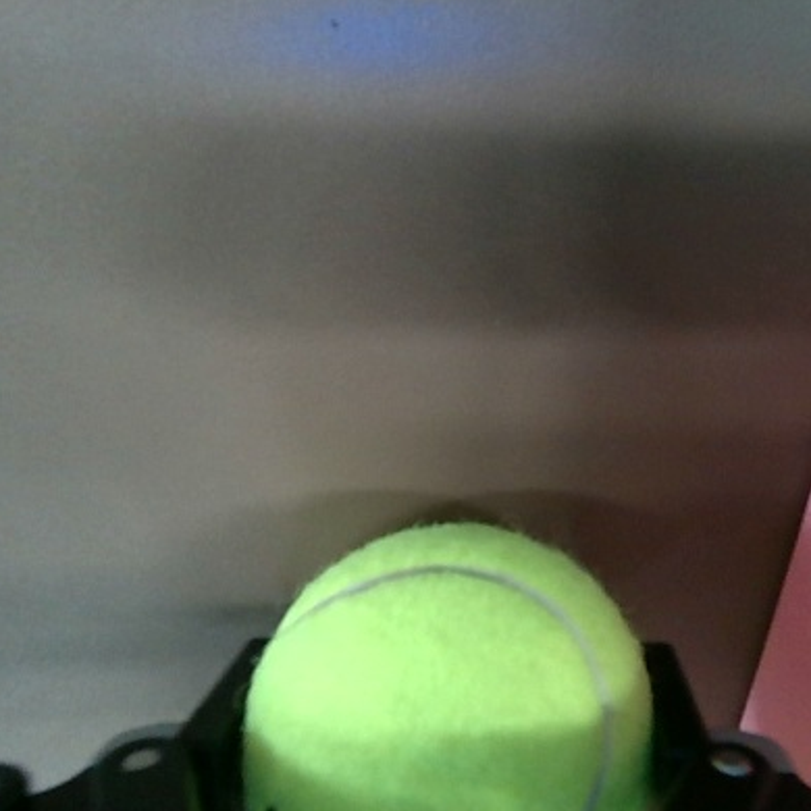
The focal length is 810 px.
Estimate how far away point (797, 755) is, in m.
0.16
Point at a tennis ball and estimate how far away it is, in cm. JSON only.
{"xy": [452, 695], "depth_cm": 11.2}
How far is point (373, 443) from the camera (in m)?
0.14
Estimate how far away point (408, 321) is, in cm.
13.2
